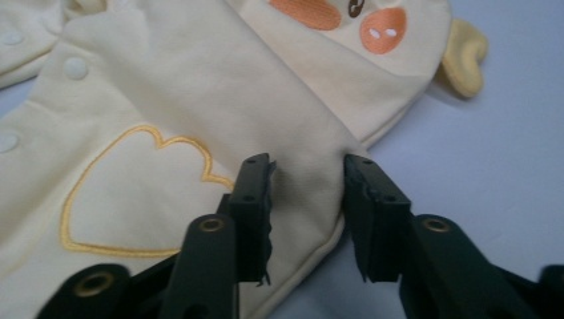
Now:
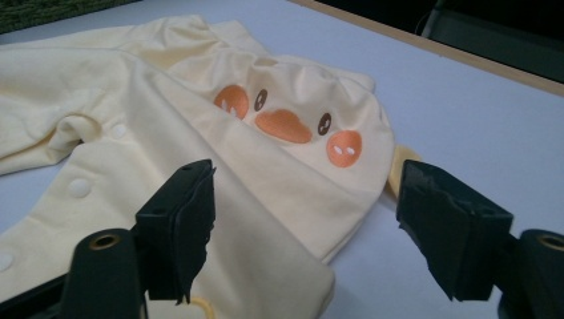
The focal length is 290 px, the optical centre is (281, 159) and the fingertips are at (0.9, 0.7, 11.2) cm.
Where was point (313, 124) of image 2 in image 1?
[342, 2]
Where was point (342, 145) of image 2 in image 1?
[380, 27]
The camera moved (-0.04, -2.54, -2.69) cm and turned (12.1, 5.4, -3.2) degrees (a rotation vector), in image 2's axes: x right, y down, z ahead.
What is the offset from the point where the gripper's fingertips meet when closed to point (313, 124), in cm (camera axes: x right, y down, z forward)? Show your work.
Match in image 1: (342, 2)
Lens distortion: small
Corrected for the turn = (342, 2) rotated by (-12.1, -5.4, 3.2) degrees = (316, 78)
Disparity in y = 78 − 124 = -46 px
Pixels from centre = 78 − 159 = -81 px
Depth = (focal length × move down − pixels from centre × move ahead) / disparity = (290 × (-2.54) − (-81) × (-2.69)) / (-46) = (-736.6 − 217.89) / (-46) = -954.49 / (-46) = 20.7 cm
Right of the camera = (x − centre x) × depth / focal length = (313 − 281) × 20.7 / 290 = 2.3 cm
Down from the camera = (y − centre y) × depth / focal length = (124 − 159) × 20.7 / 290 = -2.5 cm
From the fingertips = (right, down, depth) − fingertips = (2.3, -2.5, 20.7) − (0.9, 0.7, 11.2) = (1.4, -3.2, 9.5) cm
Would the fingertips close on that exact spot? no
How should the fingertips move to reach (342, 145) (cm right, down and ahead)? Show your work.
Match in image 1: (380, 27)
Lens distortion: small
Corrected for the turn = (380, 27) rotated by (-12.1, -5.4, 3.2) degrees = (350, 102)
Disparity in y = 102 − 145 = -43 px
Pixels from centre = 102 − 159 = -57 px
Depth = (focal length × move down − pixels from centre × move ahead) / disparity = (290 × (-2.54) − (-57) × (-2.69)) / (-43) = (-736.6 − 153.33) / (-43) = -889.93 / (-43) = 20.7 cm
Right of the camera = (x − centre x) × depth / focal length = (342 − 281) × 20.7 / 290 = 4.4 cm
Down from the camera = (y − centre y) × depth / focal length = (145 − 159) × 20.7 / 290 = -1.0 cm
From the fingertips = (right, down, depth) − fingertips = (4.4, -1.0, 20.7) − (0.9, 0.7, 11.2) = (3.5, -1.7, 9.5) cm
Would the fingertips close on that exact spot? no
